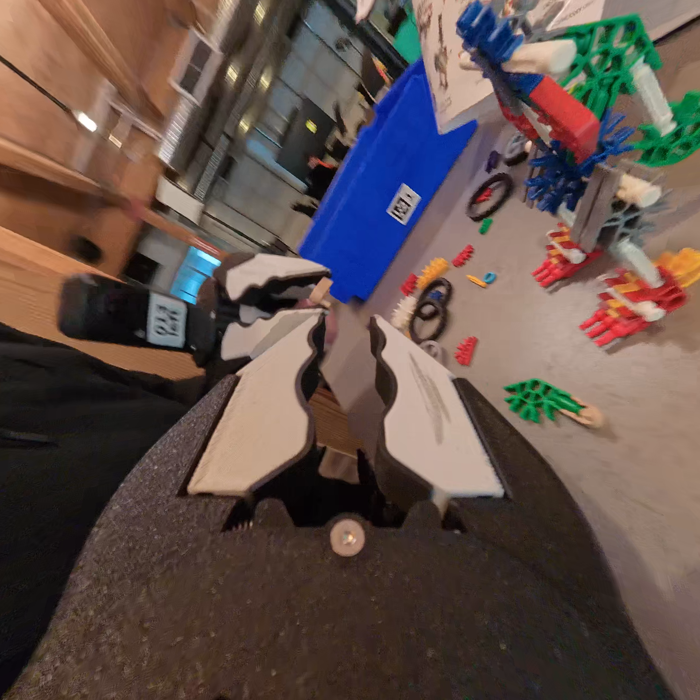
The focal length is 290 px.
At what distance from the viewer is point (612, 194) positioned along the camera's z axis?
0.102m

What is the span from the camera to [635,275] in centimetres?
12.7

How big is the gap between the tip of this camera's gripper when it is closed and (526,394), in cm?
10.8

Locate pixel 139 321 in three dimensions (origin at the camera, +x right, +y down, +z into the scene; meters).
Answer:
(-0.156, -0.021, 0.218)

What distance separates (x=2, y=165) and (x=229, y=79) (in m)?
3.145

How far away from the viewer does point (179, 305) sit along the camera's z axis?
0.248m

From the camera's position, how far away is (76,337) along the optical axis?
0.186 m

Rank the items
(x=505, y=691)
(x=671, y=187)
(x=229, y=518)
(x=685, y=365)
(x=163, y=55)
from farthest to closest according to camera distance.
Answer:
1. (x=163, y=55)
2. (x=671, y=187)
3. (x=685, y=365)
4. (x=229, y=518)
5. (x=505, y=691)

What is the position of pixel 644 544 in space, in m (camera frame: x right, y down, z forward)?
(0.109, 0.072, 0.108)

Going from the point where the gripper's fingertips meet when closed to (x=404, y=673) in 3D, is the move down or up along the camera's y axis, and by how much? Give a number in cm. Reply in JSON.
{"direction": "down", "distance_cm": 5.7}

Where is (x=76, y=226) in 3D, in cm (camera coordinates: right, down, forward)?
(-371.1, -167.4, 398.4)

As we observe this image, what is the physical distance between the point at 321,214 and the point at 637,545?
561 millimetres

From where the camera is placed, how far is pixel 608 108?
0.109 metres

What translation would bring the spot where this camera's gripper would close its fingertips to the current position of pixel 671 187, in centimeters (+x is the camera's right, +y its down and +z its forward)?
(16.7, -7.0, 0.1)

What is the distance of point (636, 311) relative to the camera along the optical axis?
0.128 metres

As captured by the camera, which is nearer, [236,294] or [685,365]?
[685,365]

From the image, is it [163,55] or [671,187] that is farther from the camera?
[163,55]

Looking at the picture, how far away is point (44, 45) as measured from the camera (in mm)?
2563

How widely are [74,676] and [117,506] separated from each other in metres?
0.027

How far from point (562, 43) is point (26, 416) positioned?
0.337 meters

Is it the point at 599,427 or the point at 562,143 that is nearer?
the point at 562,143

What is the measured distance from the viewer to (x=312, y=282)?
169mm

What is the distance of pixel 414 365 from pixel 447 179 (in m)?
0.377

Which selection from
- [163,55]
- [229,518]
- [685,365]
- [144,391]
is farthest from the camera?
[163,55]

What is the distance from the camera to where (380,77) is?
270.4cm

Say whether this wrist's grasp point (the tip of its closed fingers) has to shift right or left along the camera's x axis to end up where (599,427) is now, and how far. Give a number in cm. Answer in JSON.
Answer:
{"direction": "right", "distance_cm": 11.4}

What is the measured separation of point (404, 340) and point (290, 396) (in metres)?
0.050
